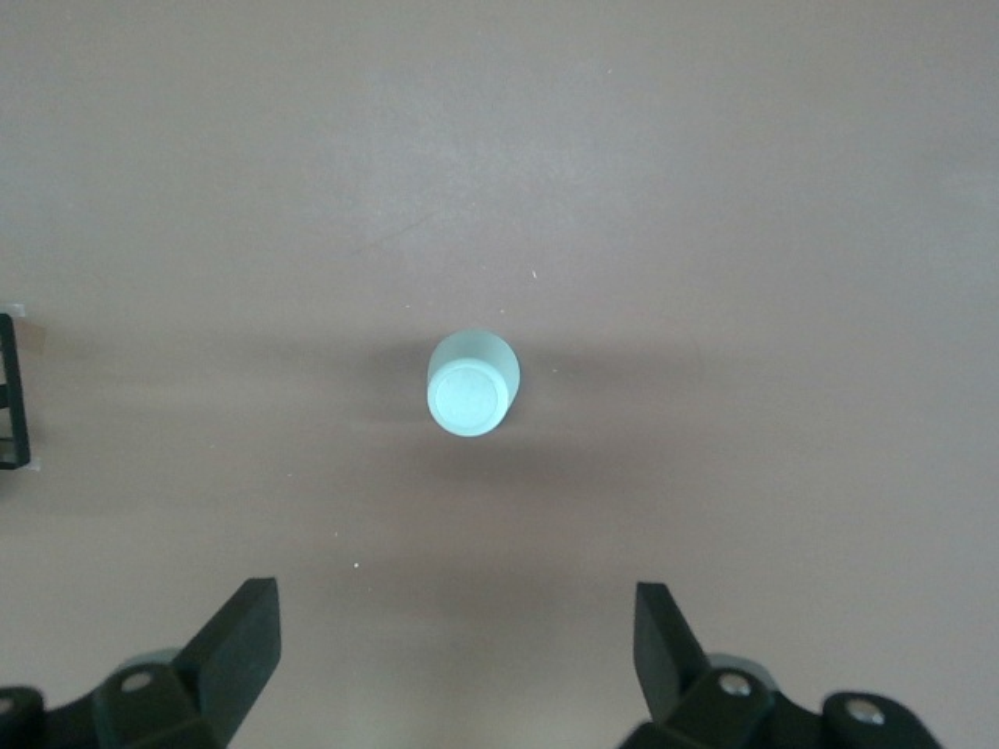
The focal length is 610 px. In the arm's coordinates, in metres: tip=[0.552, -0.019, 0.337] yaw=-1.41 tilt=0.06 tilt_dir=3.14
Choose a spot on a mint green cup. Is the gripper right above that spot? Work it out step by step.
Mint green cup: at (473, 384)
Spot straight below the gripper: (487, 396)
Offset right in the image ≈ -0.010 m
Offset up in the image ≈ 0.009 m
Image right, in the arm's axes = (cos(yaw), sin(yaw)) = (cos(-1.41), sin(-1.41)) = (0.160, -0.987)
Image up, in the arm's axes = (-sin(yaw), cos(yaw)) = (0.987, 0.160)
Move = offset right × image right + offset up × image up = -0.010 × (0.160, -0.987) + 0.009 × (0.987, 0.160) = (0.007, 0.011) m
New position = tip + move = (0.552, -0.019) + (0.007, 0.011) = (0.559, -0.008) m
Length of the move = √(0.007² + 0.011²) = 0.013 m
Lined up (within 0.02 m)? 0.013 < 0.02, so yes
